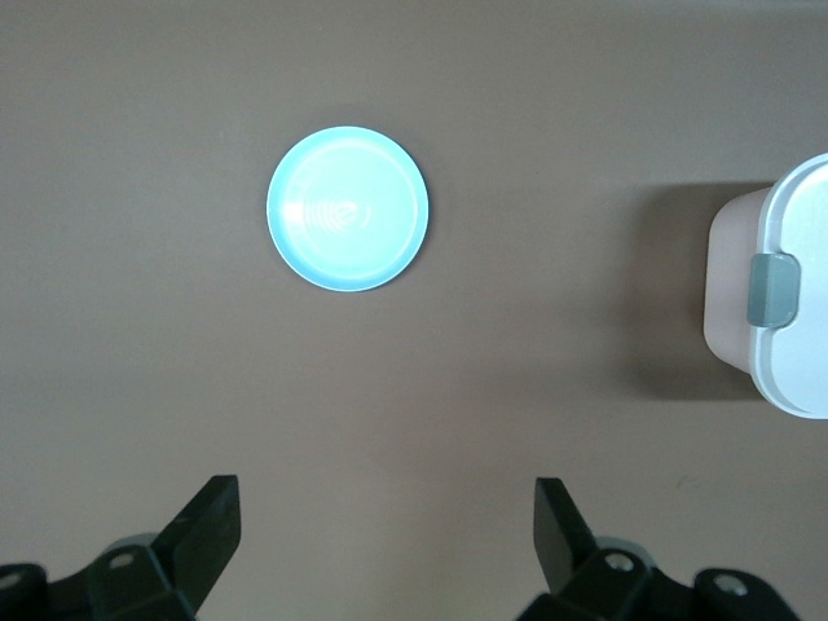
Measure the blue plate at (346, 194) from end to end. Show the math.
Physical size ≈ 18.6 cm
Opposite edges: (347, 127), (347, 290)
Apparent size = 290 − 127 = 163 px
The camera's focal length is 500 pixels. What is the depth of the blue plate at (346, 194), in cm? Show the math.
Distance = focal length × physical size / apparent size = 500 × 18.6 / 163 = 57.1 cm
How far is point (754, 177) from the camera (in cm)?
57.6
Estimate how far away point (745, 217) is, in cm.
49.5
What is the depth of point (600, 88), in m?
0.57
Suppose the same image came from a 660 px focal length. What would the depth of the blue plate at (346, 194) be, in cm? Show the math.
Distance = focal length × physical size / apparent size = 660 × 18.6 / 163 = 75.3 cm
